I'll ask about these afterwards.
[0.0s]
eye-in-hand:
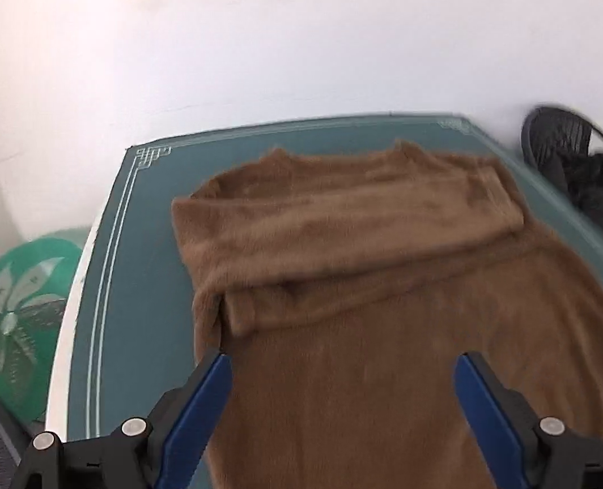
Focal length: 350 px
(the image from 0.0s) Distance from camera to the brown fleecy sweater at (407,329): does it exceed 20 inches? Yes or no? no
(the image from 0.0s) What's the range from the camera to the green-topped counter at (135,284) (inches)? 12.6 inches
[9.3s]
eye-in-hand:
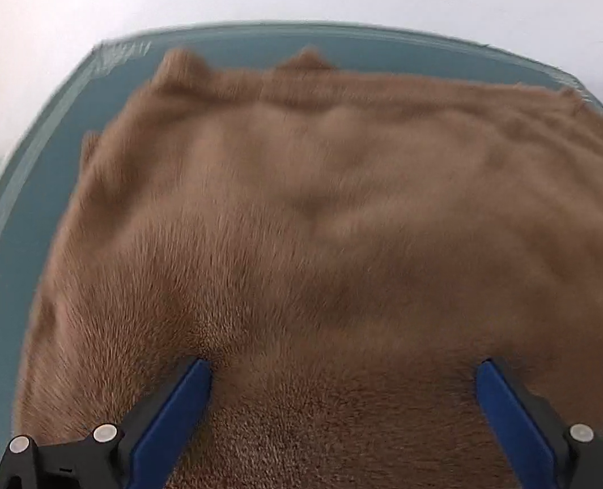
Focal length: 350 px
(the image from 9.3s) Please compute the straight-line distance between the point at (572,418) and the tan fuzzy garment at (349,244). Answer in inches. 5.2 inches
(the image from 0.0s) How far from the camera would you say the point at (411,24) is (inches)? 22.7 inches
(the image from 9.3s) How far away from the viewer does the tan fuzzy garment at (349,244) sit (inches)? 5.7 inches
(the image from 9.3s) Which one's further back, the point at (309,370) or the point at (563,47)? the point at (563,47)
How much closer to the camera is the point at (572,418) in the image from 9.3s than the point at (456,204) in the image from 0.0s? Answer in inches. 9.5 inches
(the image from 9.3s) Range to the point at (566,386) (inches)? 4.5 inches
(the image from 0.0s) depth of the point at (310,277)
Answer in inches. 11.3 inches
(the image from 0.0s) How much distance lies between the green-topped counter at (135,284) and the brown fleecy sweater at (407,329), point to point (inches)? 10.2 inches
